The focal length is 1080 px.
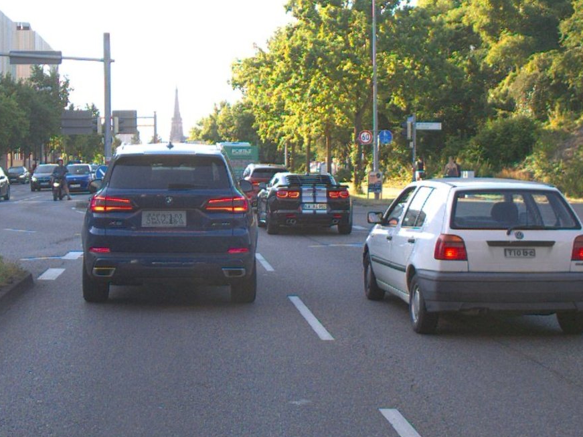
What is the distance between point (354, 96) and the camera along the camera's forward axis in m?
53.3

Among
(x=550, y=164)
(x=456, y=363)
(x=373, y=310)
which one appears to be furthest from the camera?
(x=550, y=164)

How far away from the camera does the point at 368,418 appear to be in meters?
7.05

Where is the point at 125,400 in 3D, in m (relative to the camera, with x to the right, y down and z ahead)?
(-1.13, 1.18, 7.35)

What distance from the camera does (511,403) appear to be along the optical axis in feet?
25.0

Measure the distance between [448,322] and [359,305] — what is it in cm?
266

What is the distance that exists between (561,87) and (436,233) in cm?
5204

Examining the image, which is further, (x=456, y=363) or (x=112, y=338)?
(x=112, y=338)

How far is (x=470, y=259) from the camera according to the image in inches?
378

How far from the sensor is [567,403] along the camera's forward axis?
25.1 ft

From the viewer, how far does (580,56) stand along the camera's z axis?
50.7 metres

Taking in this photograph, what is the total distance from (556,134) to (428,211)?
48.0 meters

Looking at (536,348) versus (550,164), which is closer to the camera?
(536,348)

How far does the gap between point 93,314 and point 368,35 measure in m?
39.2

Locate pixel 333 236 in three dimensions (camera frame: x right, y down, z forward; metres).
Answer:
(0.90, 0.38, 23.84)

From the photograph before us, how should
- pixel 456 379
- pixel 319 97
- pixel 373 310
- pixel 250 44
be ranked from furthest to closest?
pixel 250 44, pixel 319 97, pixel 373 310, pixel 456 379

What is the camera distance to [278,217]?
76.4 feet

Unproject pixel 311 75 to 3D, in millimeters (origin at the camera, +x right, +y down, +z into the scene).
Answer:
(1031, -7007, 55675)

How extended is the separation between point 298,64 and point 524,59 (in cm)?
1748

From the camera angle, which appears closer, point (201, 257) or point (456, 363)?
point (456, 363)

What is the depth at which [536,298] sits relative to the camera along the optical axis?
31.4ft

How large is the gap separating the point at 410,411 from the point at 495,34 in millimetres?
60521

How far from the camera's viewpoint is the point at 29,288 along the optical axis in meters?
13.2
